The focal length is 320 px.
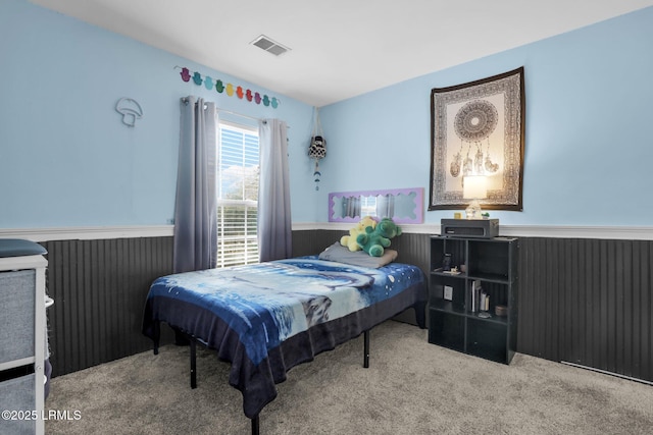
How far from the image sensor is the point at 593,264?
2410mm

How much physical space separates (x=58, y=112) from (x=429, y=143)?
10.4 ft

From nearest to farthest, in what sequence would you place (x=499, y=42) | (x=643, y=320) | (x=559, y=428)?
1. (x=559, y=428)
2. (x=643, y=320)
3. (x=499, y=42)

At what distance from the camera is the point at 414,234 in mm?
3434

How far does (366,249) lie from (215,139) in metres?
1.88

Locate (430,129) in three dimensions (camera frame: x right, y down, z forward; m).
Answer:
(1.08, -0.91, 3.30)

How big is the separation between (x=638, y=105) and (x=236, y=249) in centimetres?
358

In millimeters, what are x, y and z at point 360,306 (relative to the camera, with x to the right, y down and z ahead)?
(252, 654, 2334)

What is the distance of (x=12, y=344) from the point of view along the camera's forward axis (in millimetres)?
1089

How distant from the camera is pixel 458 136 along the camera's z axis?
3115mm

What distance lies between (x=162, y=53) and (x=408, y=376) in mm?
3324

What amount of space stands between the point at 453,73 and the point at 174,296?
3.19 metres

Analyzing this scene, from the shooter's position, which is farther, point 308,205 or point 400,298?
point 308,205

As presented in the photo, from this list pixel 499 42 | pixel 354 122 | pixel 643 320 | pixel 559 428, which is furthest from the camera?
pixel 354 122

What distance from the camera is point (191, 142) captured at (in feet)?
9.41

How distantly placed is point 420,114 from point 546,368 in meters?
2.53

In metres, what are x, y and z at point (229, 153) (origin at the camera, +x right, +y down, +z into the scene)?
(-1.03, -0.68, 3.34)

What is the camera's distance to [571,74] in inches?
98.9

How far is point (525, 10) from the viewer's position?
7.41 ft

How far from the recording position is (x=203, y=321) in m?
1.92

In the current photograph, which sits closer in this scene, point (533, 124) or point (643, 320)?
point (643, 320)

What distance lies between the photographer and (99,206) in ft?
8.01

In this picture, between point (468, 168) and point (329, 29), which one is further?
point (468, 168)
